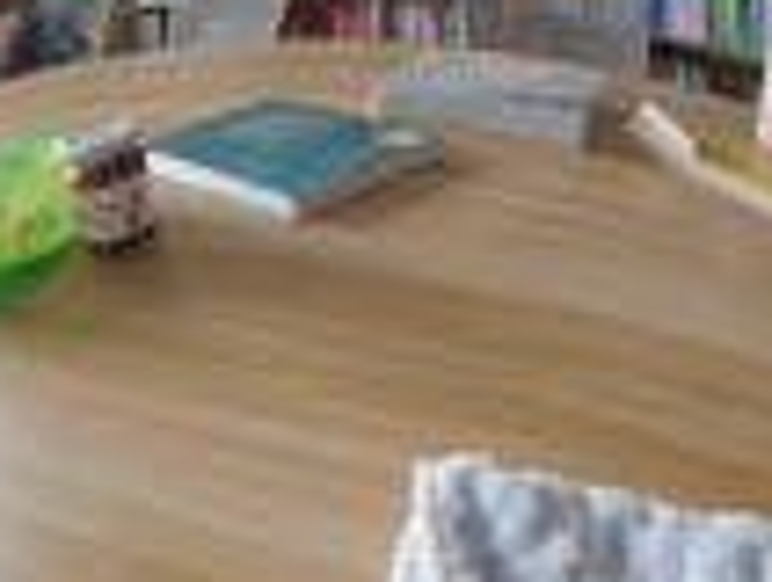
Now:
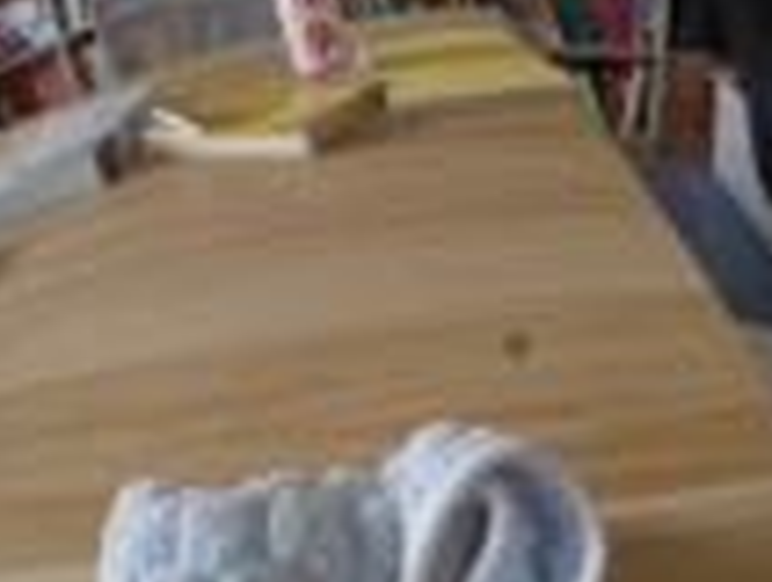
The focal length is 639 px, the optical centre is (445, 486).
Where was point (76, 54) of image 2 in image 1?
[390, 6]
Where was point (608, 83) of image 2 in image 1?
out of view
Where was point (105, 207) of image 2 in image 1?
[584, 170]
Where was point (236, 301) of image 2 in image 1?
out of view
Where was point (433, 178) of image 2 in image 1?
out of view
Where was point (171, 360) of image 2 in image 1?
[770, 368]
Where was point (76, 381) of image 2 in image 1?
[662, 339]
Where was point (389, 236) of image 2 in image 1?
out of view
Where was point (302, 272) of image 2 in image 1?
out of view
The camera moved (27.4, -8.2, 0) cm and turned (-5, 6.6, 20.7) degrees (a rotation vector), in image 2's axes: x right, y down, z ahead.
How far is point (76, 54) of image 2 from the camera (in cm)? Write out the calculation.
Same point in image 1: (390, 6)
Lens distortion: too large to triangulate
Depth by eye ≈ 137.0 cm
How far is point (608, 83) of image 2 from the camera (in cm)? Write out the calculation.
Same point in image 1: out of view, so can't triangulate
Depth by eye ≈ 173.1 cm
